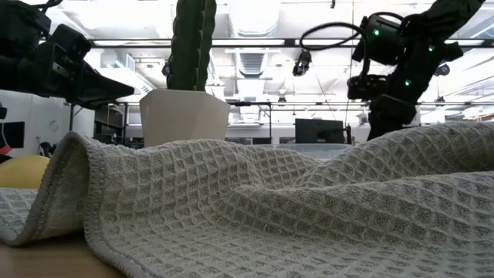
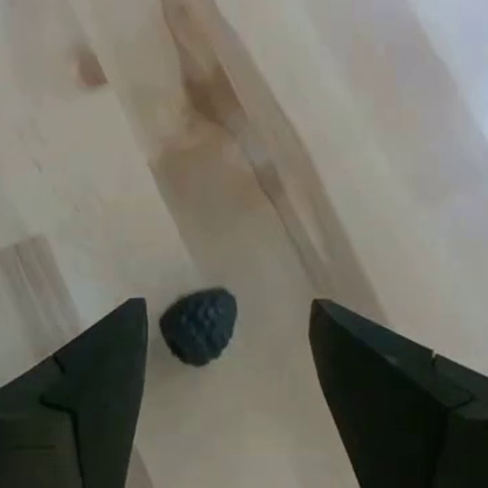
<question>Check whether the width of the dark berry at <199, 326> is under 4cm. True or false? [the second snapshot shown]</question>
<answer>true</answer>
